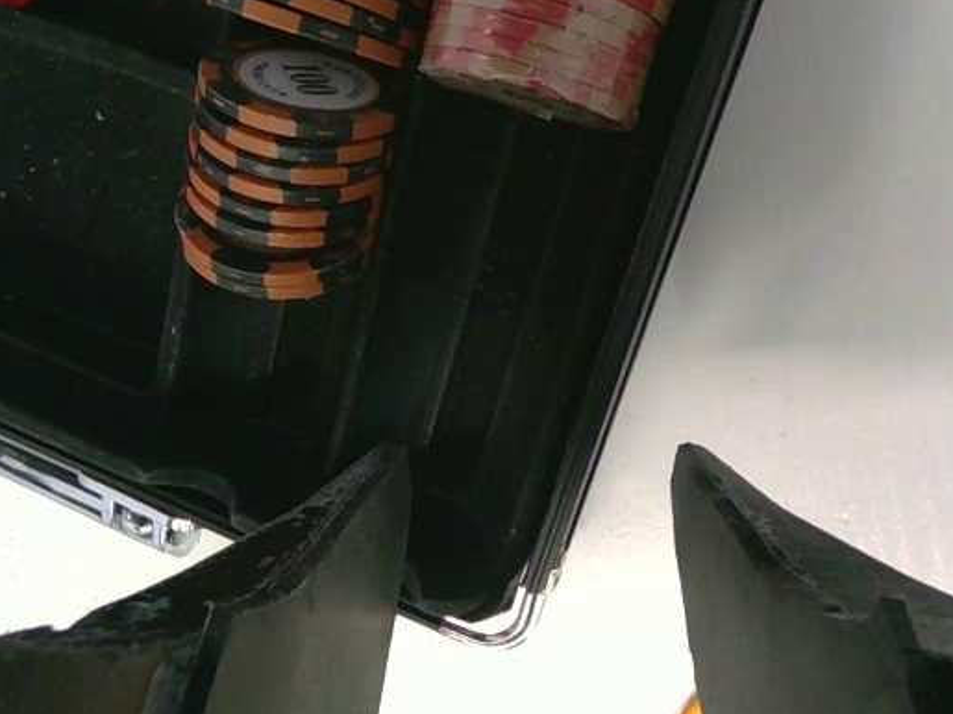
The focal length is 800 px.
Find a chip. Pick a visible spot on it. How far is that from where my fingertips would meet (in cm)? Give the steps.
Where the fingertips would meet: pixel (540, 457), depth ≈ 14.9 cm
Chip: pixel (298, 93), depth ≈ 14.6 cm
Forward = object depth - fingertip depth = 14.6 - 14.9 = -0.3 cm
Right of the fingertips ≈ -4.4 cm
Down from the fingertips ≈ -6.7 cm
Total distance = √(forward² + right² + down²) = √((-0.3)² + (-4.4)² + (-6.7)²) = 8.0 cm
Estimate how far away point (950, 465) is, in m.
0.166
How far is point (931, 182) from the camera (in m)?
0.155
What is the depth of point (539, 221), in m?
0.168
